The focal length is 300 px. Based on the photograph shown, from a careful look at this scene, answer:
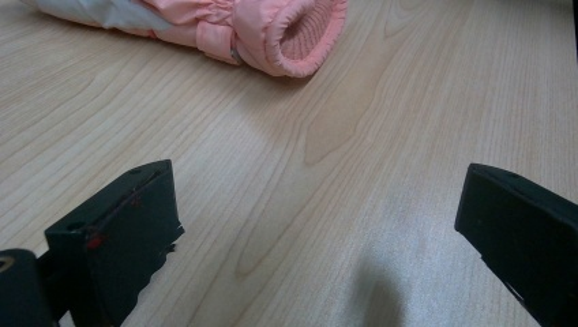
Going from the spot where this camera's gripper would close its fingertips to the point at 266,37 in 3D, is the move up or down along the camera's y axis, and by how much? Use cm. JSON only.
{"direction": "up", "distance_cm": 6.6}

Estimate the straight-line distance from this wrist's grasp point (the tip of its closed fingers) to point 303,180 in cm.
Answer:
2.3

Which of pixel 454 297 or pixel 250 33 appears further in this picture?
pixel 250 33

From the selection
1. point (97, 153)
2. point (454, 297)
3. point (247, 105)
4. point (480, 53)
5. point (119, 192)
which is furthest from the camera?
point (480, 53)

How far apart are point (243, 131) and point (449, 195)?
4.08 inches

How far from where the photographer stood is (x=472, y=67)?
19.6 centimetres

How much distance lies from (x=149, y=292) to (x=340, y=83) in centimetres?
14.3

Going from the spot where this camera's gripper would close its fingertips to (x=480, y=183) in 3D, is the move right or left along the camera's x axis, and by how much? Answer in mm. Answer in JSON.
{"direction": "right", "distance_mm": 42}

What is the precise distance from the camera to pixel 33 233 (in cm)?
11.4

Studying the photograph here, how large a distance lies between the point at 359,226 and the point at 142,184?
87mm

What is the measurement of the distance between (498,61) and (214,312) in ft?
0.762

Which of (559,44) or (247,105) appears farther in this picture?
(559,44)

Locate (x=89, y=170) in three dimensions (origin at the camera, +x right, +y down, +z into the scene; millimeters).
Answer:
(-90, 3, 132)

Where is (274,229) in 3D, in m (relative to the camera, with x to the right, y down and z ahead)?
(-0.006, 0.027, 0.122)

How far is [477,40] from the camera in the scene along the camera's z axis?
217 millimetres

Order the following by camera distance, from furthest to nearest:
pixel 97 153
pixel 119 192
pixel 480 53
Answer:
pixel 480 53 > pixel 97 153 > pixel 119 192

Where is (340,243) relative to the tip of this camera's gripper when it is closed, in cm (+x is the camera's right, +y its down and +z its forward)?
(1.1, 2.5, 0.7)

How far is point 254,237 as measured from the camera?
4.70 inches

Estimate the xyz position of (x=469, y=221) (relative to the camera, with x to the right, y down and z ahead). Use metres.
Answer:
(0.052, 0.017, 0.086)

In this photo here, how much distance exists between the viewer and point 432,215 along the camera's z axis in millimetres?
130

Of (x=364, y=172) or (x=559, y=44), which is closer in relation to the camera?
(x=364, y=172)

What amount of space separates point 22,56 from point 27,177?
0.303 ft

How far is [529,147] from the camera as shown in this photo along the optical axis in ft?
0.519

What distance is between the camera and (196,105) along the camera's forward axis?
159 millimetres

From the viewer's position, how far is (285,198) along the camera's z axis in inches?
5.14

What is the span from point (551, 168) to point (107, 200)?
0.195 m

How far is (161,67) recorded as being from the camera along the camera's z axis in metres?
0.175
